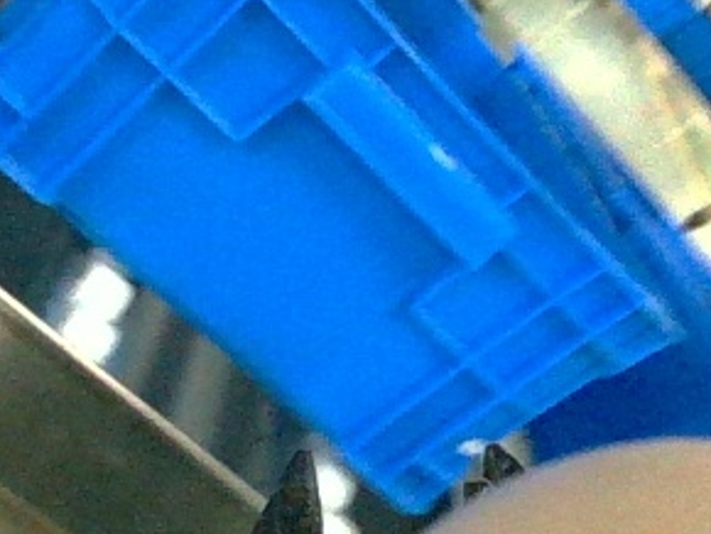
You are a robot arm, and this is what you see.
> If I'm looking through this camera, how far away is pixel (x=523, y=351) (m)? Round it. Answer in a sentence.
The distance from the camera to pixel (x=523, y=351) is 0.47 metres.
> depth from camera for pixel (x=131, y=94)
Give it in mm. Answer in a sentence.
Pixel (x=131, y=94) sits 409 millimetres from the camera.
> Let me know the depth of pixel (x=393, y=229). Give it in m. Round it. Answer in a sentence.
From the viewpoint of this photo, pixel (x=393, y=229) is 0.44 metres away.
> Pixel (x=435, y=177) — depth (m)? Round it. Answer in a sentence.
The depth of pixel (x=435, y=177) is 0.41 metres.
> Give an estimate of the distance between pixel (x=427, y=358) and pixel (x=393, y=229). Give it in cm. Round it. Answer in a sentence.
The distance separating pixel (x=427, y=358) and pixel (x=393, y=229) is roughly 7 centimetres.
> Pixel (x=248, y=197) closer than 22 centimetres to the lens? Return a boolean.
false
